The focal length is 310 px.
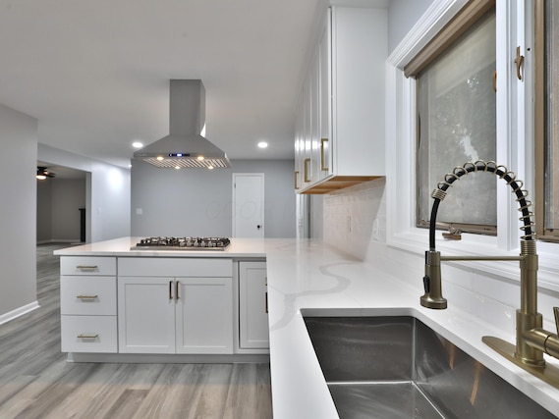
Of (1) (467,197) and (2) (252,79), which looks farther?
(2) (252,79)

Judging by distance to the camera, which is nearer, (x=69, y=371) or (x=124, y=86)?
(x=69, y=371)

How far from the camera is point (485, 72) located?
109 centimetres

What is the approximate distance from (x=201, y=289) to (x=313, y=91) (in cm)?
163

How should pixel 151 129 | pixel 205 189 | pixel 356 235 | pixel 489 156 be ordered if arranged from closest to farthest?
1. pixel 489 156
2. pixel 356 235
3. pixel 151 129
4. pixel 205 189

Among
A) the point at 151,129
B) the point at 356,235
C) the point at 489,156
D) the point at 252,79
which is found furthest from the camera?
the point at 151,129

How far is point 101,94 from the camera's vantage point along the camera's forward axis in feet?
9.71

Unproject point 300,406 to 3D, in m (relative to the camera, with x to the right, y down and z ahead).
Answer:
(0.03, 0.32, 0.51)

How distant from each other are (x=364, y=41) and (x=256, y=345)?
212cm

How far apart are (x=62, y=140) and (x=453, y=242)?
18.8 feet

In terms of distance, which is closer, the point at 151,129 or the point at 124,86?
the point at 124,86

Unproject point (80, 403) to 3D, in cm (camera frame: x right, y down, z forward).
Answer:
(-120, 117, 183)

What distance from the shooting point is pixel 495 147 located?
3.41 ft

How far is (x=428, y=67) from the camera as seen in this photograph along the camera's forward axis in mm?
1432

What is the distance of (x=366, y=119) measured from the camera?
1.61m

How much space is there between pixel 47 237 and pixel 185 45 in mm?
11242

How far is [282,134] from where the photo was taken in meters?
4.72

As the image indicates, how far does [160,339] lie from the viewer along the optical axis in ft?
7.64

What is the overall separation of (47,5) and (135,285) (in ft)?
5.97

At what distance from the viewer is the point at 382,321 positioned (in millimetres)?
1006

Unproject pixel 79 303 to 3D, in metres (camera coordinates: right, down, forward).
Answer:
(-1.52, 0.71, 2.31)

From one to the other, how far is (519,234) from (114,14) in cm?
215

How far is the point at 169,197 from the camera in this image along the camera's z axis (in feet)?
22.7
